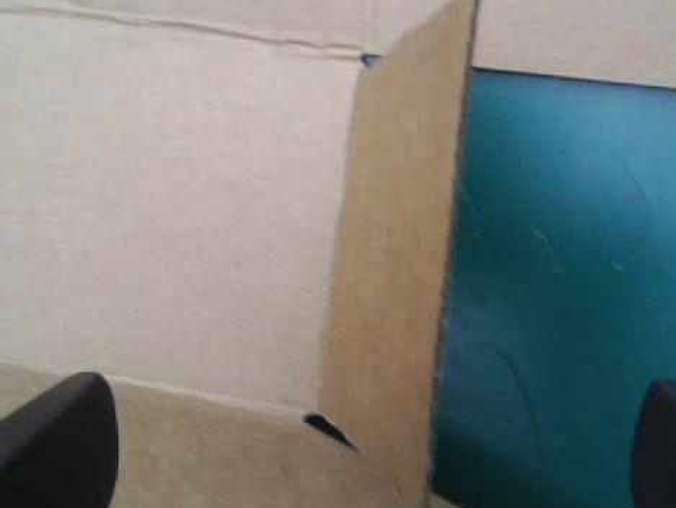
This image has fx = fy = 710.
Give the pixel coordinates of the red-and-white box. I can't answer that: there isn't a red-and-white box in the photo.
Find the brown box. Give the pixel, then the depth in cm. (x=126, y=172), 22 centimetres
